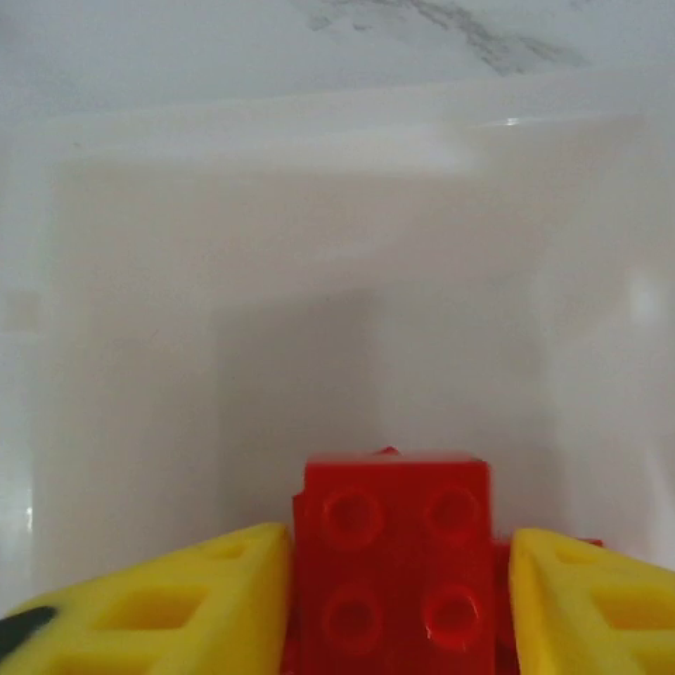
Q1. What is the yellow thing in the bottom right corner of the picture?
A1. It is one of your gripper's fingers.

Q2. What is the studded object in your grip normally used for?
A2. Building things in play

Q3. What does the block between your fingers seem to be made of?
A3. It seems to be made of plastic.

